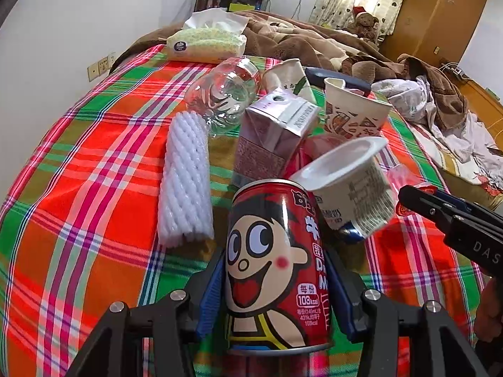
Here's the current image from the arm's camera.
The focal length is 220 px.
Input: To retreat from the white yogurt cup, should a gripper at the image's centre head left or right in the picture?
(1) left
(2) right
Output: 1
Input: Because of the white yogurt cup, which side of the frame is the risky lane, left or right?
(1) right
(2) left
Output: 1
